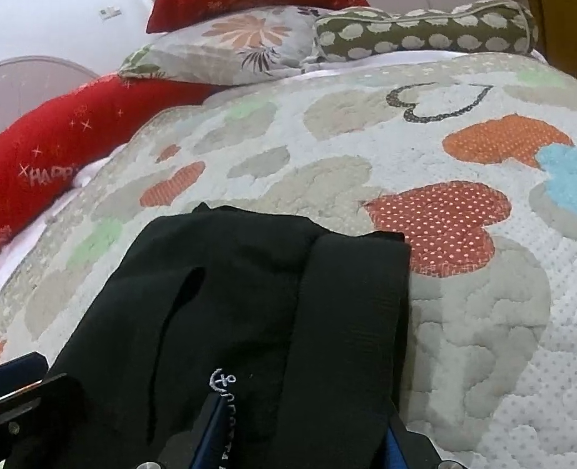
Is it point (407, 376) or point (289, 176) that's farther from the camera?
Point (289, 176) is deeper.
Tell me how far it is between point (289, 176) and point (447, 186). I need it in centimeters.
Estimated: 13.3 cm.
Does point (197, 50) appear deeper in the image than point (447, 186)? Reply YES or NO.
YES
So how far away from us is point (145, 355) in this picture, in centimeters?
It's roughly 12.9 cm from the lens.
Compute the norm of the vector from point (197, 50) to point (93, 407). I need it in centimeters.
Estimated: 69.9 cm.
